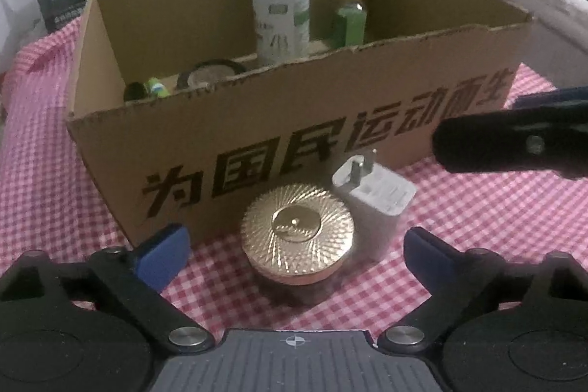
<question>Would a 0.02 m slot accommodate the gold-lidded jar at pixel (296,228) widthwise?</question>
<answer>No</answer>
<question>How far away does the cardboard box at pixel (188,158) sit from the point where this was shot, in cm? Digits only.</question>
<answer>17.2</answer>
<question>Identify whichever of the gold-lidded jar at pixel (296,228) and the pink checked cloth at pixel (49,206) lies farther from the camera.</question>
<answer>pink checked cloth</answer>
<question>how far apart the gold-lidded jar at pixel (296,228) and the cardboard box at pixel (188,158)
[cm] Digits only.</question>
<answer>6.4</answer>
